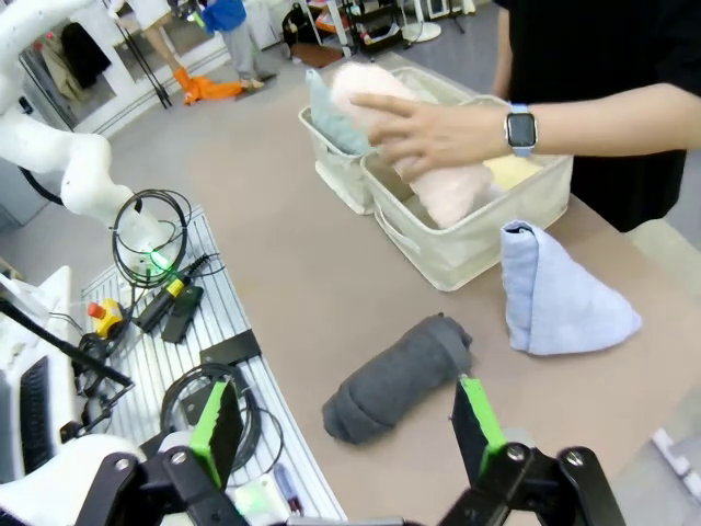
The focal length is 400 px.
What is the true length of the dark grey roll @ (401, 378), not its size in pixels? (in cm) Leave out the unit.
21.5

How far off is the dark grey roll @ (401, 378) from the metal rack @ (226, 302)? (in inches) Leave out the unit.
21.8

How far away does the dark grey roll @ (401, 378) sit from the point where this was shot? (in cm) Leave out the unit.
45.8

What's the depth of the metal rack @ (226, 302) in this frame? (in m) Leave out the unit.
0.885

